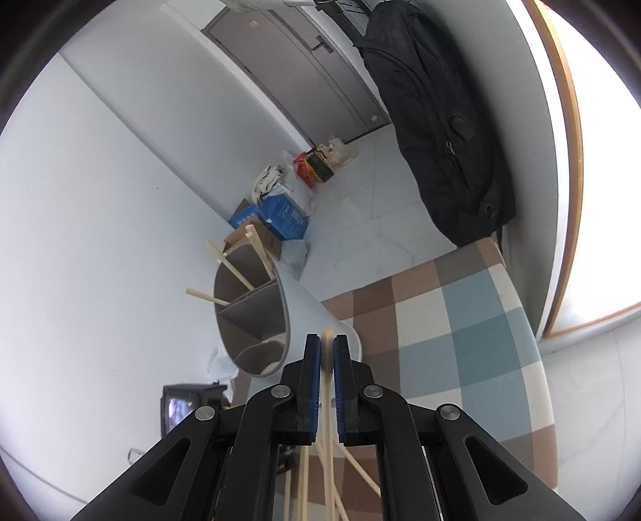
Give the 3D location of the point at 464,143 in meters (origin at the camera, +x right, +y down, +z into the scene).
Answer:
(0.184, -0.180, 0.258)

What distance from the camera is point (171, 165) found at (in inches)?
43.66

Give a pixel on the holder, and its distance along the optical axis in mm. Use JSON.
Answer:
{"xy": [277, 317], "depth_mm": 259}

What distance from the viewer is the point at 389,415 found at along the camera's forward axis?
2.58 inches

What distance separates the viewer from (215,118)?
4.699 feet

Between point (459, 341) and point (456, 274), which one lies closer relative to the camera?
point (459, 341)

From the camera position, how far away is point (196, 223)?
1.189m

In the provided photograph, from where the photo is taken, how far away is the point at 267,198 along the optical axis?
145.6 cm

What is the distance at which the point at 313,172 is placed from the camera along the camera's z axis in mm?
1828

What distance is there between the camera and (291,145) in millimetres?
2189

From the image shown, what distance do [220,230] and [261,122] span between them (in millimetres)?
1283

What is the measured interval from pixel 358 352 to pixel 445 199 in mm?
275

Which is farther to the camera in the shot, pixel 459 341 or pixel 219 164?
pixel 219 164

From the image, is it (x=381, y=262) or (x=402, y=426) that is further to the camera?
(x=381, y=262)

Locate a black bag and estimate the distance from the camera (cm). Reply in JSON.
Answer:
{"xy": [441, 132], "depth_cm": 25.4}

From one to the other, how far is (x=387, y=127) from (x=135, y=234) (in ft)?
7.069

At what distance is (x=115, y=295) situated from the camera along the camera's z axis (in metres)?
0.763

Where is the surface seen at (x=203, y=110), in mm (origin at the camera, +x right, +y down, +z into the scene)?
(-916, -1230, 1339)

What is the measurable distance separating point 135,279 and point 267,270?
1.028m
